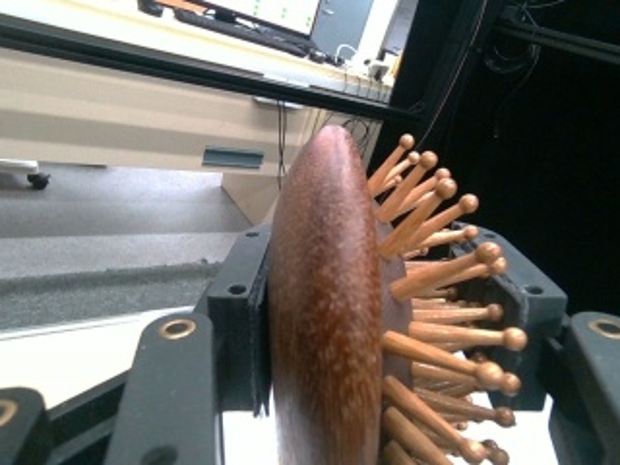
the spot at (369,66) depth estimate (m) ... 1.6
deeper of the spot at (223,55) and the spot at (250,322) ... spot at (223,55)
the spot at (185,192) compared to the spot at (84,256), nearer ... spot at (84,256)
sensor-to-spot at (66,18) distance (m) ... 1.0
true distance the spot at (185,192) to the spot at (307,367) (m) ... 1.9
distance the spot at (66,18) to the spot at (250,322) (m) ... 1.2
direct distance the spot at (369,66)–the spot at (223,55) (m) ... 0.6
